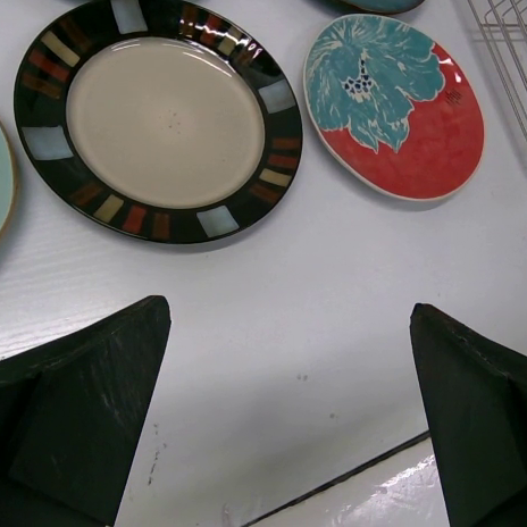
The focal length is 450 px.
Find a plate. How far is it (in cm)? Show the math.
Location: (158, 117)
Opposite edges: (16, 119), (300, 119)
Size in pixels = 300 - 16 = 284 px
Physical size ≈ 22.0 cm
Distance from the camera = focal length * physical size / size in pixels = 450 * 22.0 / 284 = 34.9 cm
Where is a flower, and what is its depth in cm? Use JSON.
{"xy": [371, 66], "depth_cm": 47.1}
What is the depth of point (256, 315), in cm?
36.5
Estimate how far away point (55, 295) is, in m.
0.31
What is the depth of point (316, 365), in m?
0.37
